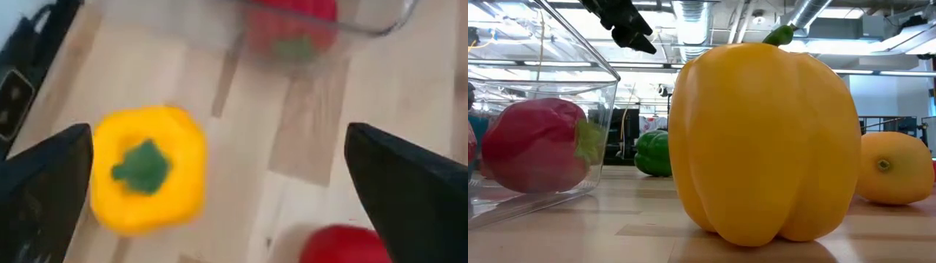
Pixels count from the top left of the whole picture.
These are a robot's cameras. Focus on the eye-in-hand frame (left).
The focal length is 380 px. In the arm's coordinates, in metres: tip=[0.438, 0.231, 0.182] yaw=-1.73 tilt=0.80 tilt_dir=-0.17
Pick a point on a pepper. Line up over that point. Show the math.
Pepper: at (147, 165)
Spot straight below the gripper: (200, 199)
Offset right in the image ≈ -0.029 m
Offset up in the image ≈ 0.017 m
Image right, in the arm's axes = (cos(yaw), sin(yaw)) = (cos(-1.73), sin(-1.73)) = (-0.159, -0.987)
Image up, in the arm's axes = (-sin(yaw), cos(yaw)) = (0.987, -0.159)
Move = offset right * image right + offset up * image up = -0.029 * (-0.159, -0.987) + 0.017 * (0.987, -0.159) = (0.021, 0.026) m
Target = tip + move = (0.438, 0.231) + (0.021, 0.026) = (0.459, 0.257) m
Distance to move = sqrt(0.021^2 + 0.026^2) = 0.033 m
Lined up before the move (within 0.02 m)? 0.033 >= 0.02, so no
